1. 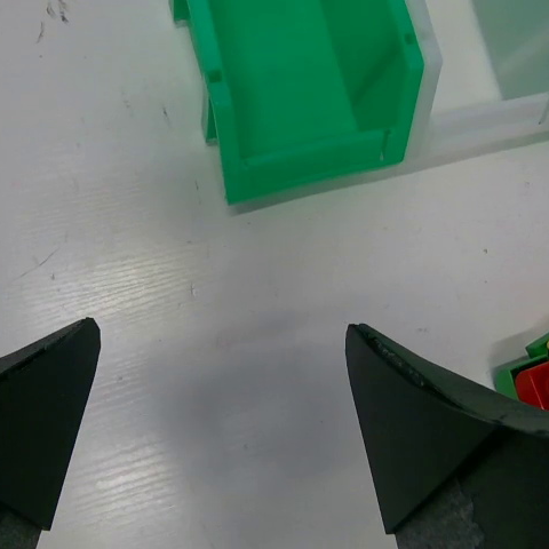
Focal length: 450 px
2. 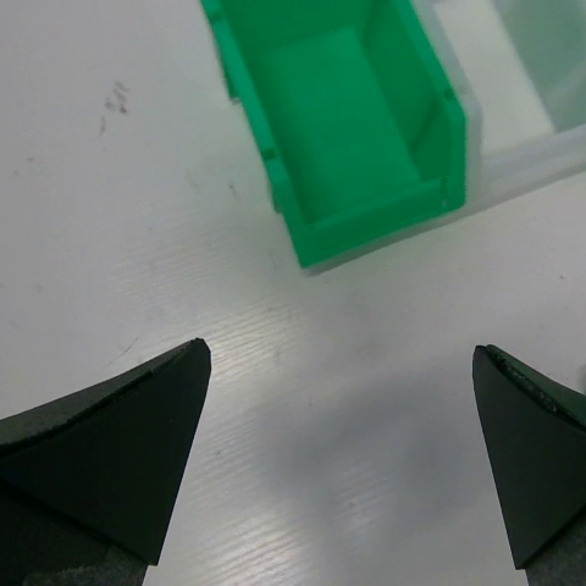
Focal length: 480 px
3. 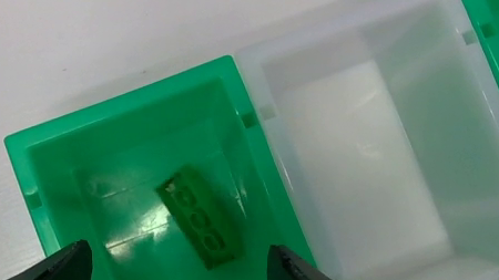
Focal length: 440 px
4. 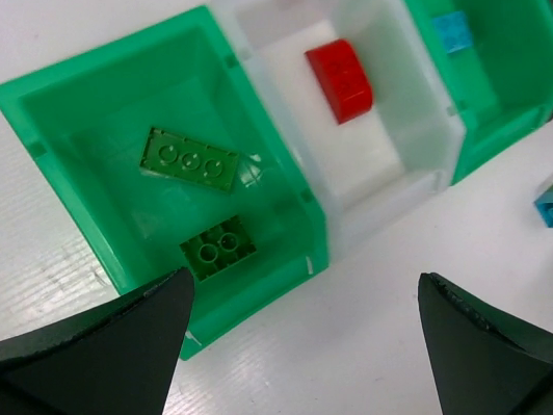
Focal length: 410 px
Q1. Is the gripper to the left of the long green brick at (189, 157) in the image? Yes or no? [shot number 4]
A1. No

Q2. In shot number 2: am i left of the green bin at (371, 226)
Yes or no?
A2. Yes

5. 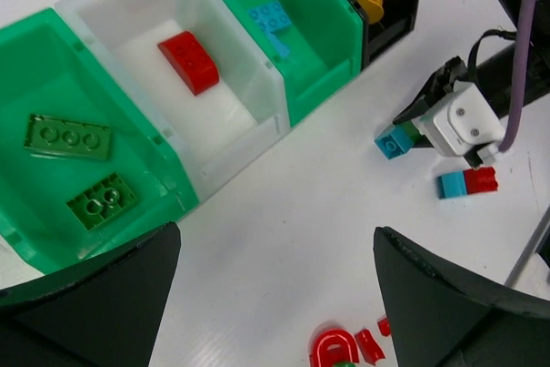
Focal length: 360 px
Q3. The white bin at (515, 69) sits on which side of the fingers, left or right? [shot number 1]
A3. Right

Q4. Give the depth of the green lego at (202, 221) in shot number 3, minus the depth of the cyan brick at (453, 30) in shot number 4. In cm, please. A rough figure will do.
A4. -8 cm

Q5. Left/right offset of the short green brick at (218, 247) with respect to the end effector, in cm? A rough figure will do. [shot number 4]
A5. Left: 7 cm

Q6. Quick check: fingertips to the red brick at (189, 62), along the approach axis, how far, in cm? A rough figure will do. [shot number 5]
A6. Approximately 24 cm

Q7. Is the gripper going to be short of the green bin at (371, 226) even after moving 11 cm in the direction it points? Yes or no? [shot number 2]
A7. Yes

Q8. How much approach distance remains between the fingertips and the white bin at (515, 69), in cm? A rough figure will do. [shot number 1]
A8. Approximately 24 cm

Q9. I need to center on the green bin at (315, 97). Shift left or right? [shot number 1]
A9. Right

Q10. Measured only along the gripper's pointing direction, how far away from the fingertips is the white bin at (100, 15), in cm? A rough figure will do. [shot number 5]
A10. Approximately 21 cm

